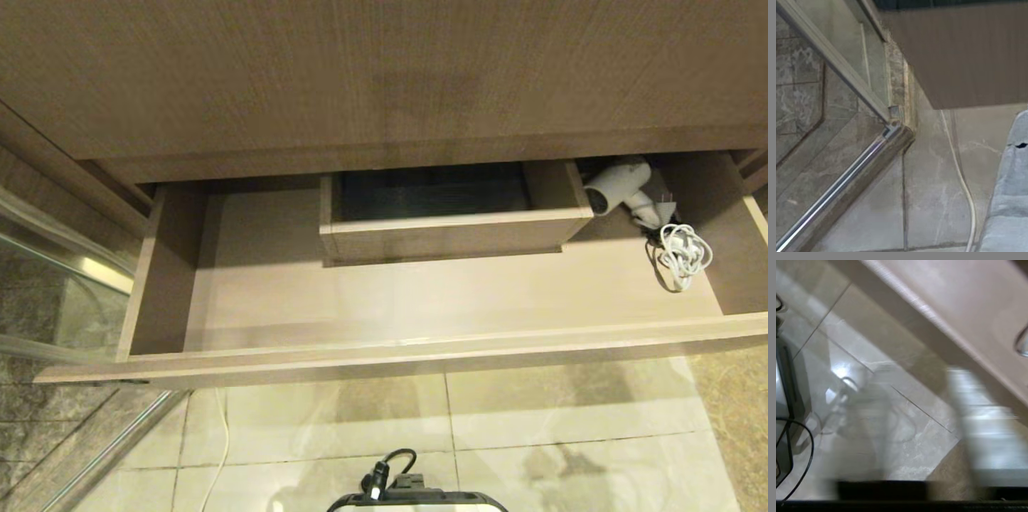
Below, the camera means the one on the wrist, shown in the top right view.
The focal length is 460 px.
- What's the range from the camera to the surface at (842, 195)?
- Around 59.6 centimeters
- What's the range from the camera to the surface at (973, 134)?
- Around 62.5 centimeters
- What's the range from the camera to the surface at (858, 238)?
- Around 60.4 centimeters
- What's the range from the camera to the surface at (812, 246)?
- Around 60.6 centimeters
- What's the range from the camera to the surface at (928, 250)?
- Around 58.5 centimeters
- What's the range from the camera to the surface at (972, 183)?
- Around 60.4 centimeters
